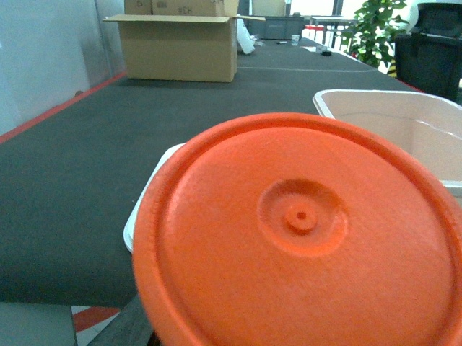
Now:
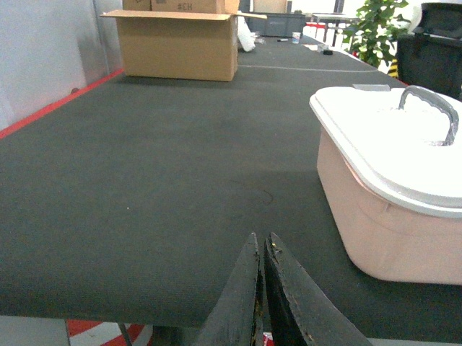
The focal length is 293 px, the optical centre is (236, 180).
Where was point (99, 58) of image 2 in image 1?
[101, 61]
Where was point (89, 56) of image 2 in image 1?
[92, 60]
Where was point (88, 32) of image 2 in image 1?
[91, 36]
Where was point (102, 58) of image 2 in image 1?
[105, 62]
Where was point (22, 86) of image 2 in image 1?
[28, 88]
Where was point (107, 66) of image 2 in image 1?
[110, 70]
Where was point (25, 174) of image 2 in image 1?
[33, 172]
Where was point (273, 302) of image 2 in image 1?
on the gripper
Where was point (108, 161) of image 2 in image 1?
[113, 158]
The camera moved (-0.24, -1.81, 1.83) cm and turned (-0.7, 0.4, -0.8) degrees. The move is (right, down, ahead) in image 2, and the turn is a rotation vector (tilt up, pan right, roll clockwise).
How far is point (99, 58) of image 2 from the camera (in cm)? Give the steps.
Same point in image 1: (101, 61)
Lens distortion: small
Corrected for the turn = (101, 61) rotated by (0.7, -0.4, 0.8) degrees = (100, 55)
Disparity in y = 55 − 58 = -3 px, too small to triangulate
Estimated depth ≈ 118.0 cm
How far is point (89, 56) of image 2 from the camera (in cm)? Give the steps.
Same point in image 1: (92, 60)
Lens distortion: small
Corrected for the turn = (92, 60) rotated by (0.7, -0.4, 0.8) degrees = (90, 53)
Disparity in y = 53 − 56 = -3 px, too small to triangulate
Estimated depth ≈ 110.4 cm
